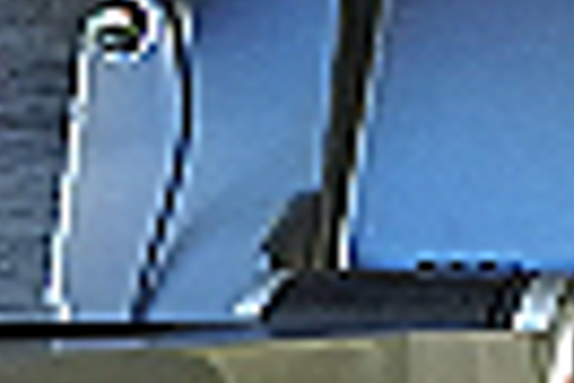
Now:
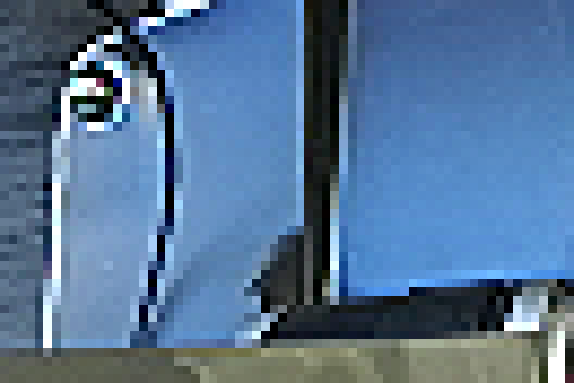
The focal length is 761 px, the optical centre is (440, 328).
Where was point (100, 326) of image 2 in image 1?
[108, 257]
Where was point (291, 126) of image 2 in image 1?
[318, 82]
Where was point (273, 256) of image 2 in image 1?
[287, 215]
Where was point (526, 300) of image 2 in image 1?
[535, 298]
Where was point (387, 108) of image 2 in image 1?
[417, 73]
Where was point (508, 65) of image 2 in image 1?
[546, 42]
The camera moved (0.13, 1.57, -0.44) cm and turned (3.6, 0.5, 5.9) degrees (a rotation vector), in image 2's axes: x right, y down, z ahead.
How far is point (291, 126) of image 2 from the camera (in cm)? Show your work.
In image 1: (318, 82)
Lens distortion: small
Without the rotation = (318, 82) rotated by (-3.6, -0.5, -5.9) degrees = (292, 147)
Parallax in y = 147 − 126 = 21 px
Pixels from centre = 147 − 328 = -181 px
Depth = (focal length × move down − pixels from centre × move ahead) / parallax = (761 × 1.57 − (-181) × (-0.44)) / 21 = (1194.77 − 79.64) / 21 = 1115.13 / 21 = 53.1 cm
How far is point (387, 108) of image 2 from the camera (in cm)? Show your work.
In image 1: (417, 73)
Lens distortion: small
Without the rotation = (417, 73) rotated by (-3.6, -0.5, -5.9) degrees = (388, 129)
Parallax in y = 129 − 108 = 21 px
Pixels from centre = 129 − 328 = -199 px
Depth = (focal length × move down − pixels from centre × move ahead) / parallax = (761 × 1.57 − (-199) × (-0.44)) / 21 = (1194.77 − 87.56) / 21 = 1107.21 / 21 = 52.7 cm
